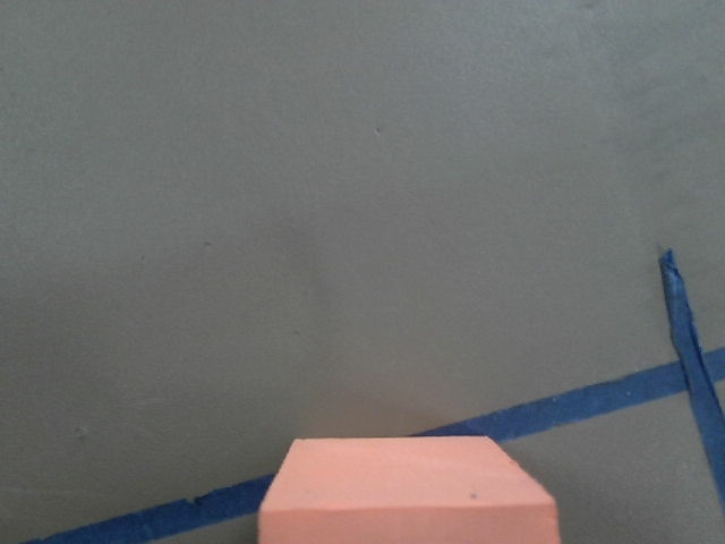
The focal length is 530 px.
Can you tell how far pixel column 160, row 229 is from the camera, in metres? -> ~0.171 metres.
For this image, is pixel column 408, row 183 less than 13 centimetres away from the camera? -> No.
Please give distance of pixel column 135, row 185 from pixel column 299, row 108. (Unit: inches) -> ~2.3 inches.
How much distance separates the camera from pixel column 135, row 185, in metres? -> ~0.172 metres.
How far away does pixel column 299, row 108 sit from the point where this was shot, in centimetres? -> ~17.6 centimetres.
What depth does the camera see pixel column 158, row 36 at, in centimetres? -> ~17.7 centimetres.
